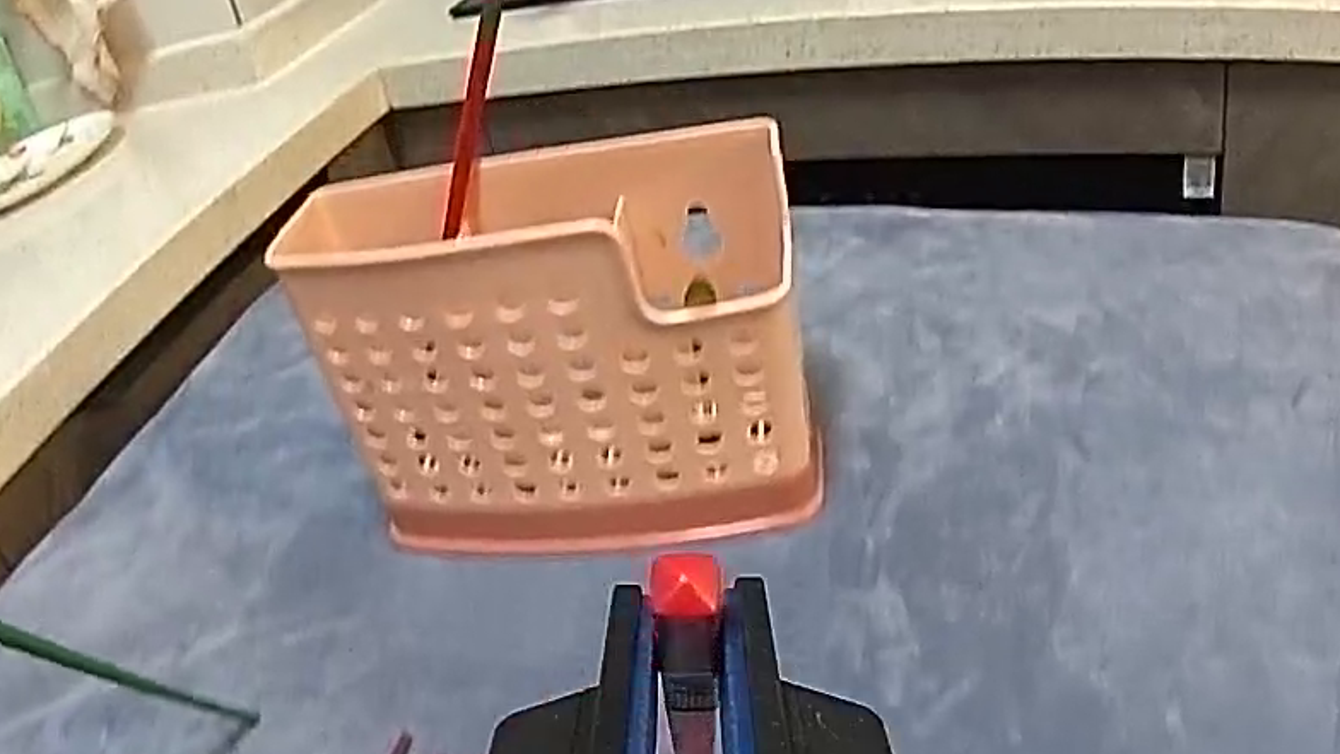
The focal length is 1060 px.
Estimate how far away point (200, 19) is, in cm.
88.3
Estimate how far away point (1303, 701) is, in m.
0.30
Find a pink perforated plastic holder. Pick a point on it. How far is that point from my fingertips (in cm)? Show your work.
Where the fingertips would meet: at (701, 651), depth ≈ 12.9 cm
Pink perforated plastic holder: at (585, 371), depth ≈ 37.6 cm
Forward = object depth - fingertip depth = 37.6 - 12.9 = 24.7 cm
Right of the fingertips ≈ -3.9 cm
Down from the fingertips ≈ -3.2 cm
Distance = √(forward² + right² + down²) = √(24.7² + (-3.9)² + (-3.2)²) = 25.2 cm
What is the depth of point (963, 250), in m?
0.56
